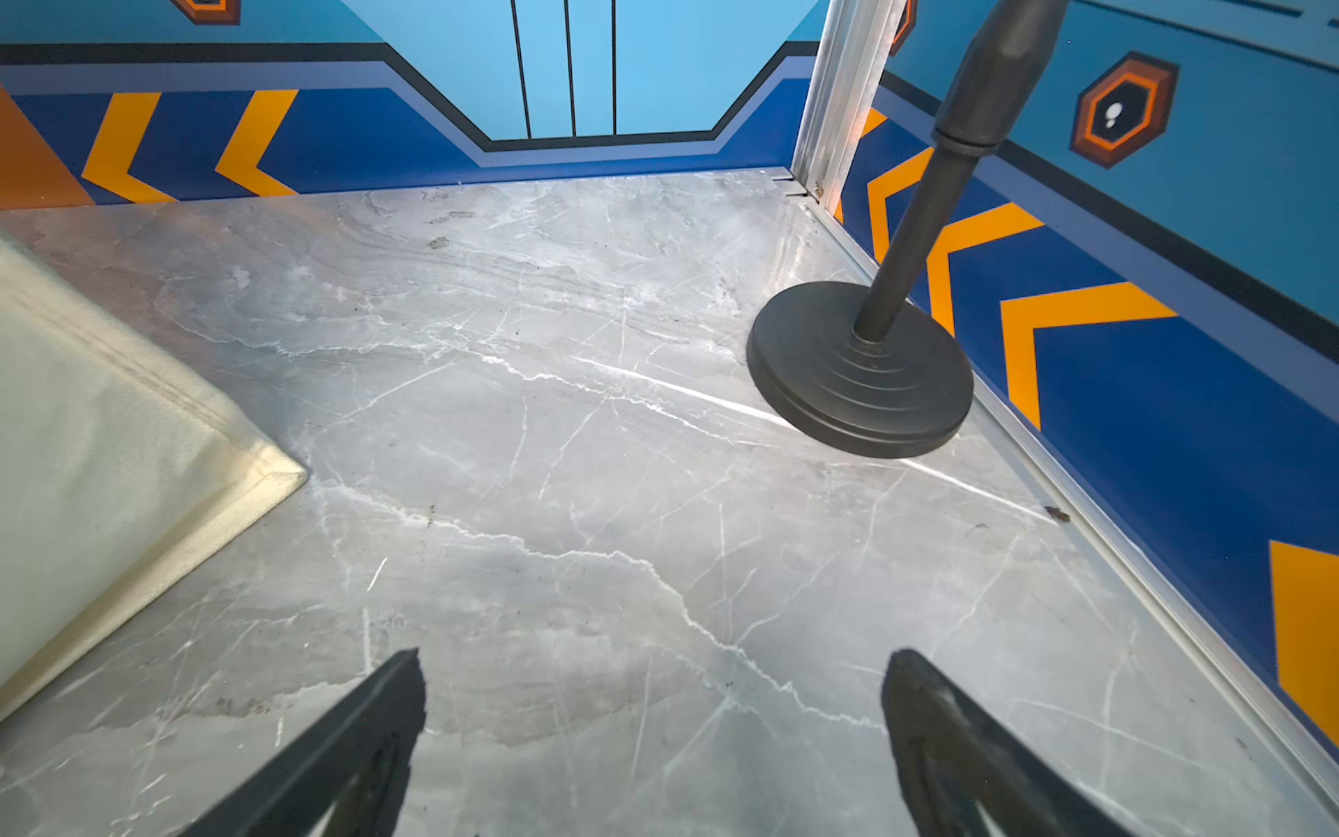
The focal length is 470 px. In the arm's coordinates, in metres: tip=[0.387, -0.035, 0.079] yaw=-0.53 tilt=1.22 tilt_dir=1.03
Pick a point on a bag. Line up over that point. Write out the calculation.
Bag: pixel (109, 434)
Going straight down, the gripper lands at: (647, 747)
Offset right in the picture ~ -0.160 m
Offset up in the picture ~ 0.058 m
Picture right, in the arm's axes = (cos(yaw), sin(yaw)) = (cos(-0.53), sin(-0.53)) = (0.863, -0.506)
Picture up, in the arm's axes = (-sin(yaw), cos(yaw)) = (0.506, 0.863)
Move = offset right * picture right + offset up * picture up = -0.160 * (0.863, -0.506) + 0.058 * (0.506, 0.863) = (-0.109, 0.131) m
Goal = tip + move = (0.387, -0.035) + (-0.109, 0.131) = (0.278, 0.096) m
Distance to move = sqrt((-0.109)**2 + 0.131**2) = 0.170 m
Already lined up (within 0.02 m)? 0.170 >= 0.02, so no
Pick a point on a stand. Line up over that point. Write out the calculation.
Stand: pixel (862, 370)
Going straight down, the gripper lands at: (647, 747)
Offset right in the picture ~ 0.101 m
Offset up in the picture ~ 0.143 m
Picture right, in the arm's axes = (cos(yaw), sin(yaw)) = (cos(-0.53), sin(-0.53)) = (0.863, -0.506)
Picture up, in the arm's axes = (-sin(yaw), cos(yaw)) = (0.506, 0.863)
Move = offset right * picture right + offset up * picture up = 0.101 * (0.863, -0.506) + 0.143 * (0.506, 0.863) = (0.160, 0.072) m
Goal = tip + move = (0.387, -0.035) + (0.160, 0.072) = (0.547, 0.037) m
Distance to move = sqrt(0.160**2 + 0.072**2) = 0.175 m
Already lined up (within 0.02 m)? 0.175 >= 0.02, so no
